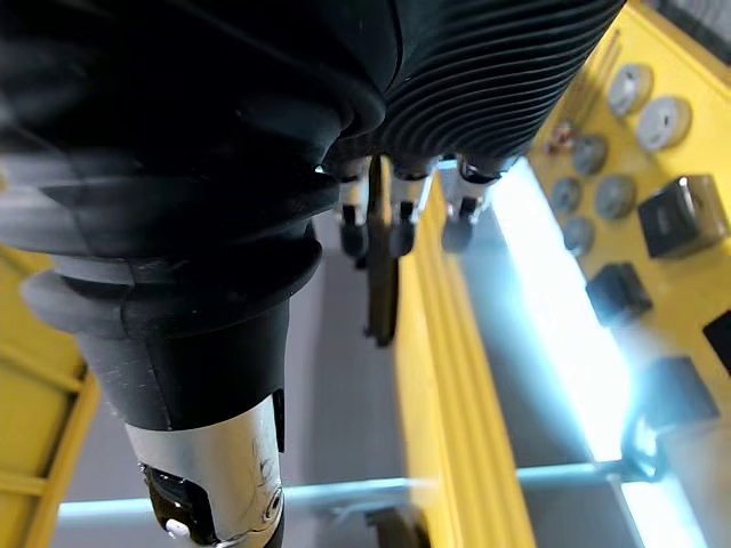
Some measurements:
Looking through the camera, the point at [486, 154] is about 10.8 cm away.
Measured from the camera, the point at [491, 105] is 8.8 cm away.
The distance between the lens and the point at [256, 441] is 8.9 cm.
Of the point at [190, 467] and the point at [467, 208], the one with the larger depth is the point at [467, 208].
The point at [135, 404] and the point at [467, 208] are 14.6 cm apart.
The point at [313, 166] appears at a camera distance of 6.8 cm.
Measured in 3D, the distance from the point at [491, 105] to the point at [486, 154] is 2.2 cm.
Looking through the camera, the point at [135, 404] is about 7.4 cm away.
